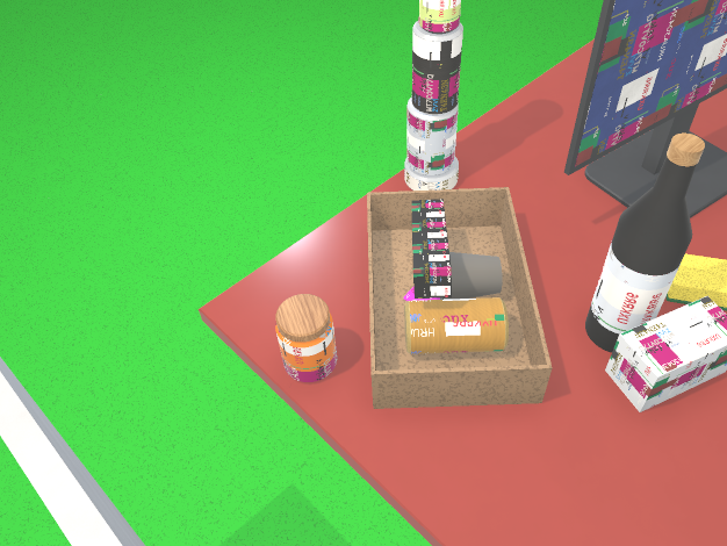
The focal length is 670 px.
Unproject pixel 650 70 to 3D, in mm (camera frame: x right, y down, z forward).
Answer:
(355, -251, 821)

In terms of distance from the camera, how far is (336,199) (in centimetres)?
203.0

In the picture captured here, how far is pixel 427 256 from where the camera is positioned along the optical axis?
789 mm

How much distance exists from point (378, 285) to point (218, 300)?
0.720 ft

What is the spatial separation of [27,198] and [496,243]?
168.2cm

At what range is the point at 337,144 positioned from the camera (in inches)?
86.81

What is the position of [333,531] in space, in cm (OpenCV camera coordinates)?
(-6.0, 52.1, 137.9)

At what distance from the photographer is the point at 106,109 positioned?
2390 mm

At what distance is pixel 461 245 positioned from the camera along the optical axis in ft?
3.183

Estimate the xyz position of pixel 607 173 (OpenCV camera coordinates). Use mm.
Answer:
(384, -156, 1049)

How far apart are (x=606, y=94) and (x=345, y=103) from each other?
5.392ft

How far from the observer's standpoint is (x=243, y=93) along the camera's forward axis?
2424 mm

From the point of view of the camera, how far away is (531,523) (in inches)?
27.96

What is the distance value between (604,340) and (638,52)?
0.348 m

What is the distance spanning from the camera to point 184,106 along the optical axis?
7.826 ft

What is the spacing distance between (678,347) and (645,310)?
0.054 m

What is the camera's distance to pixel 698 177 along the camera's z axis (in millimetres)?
1035
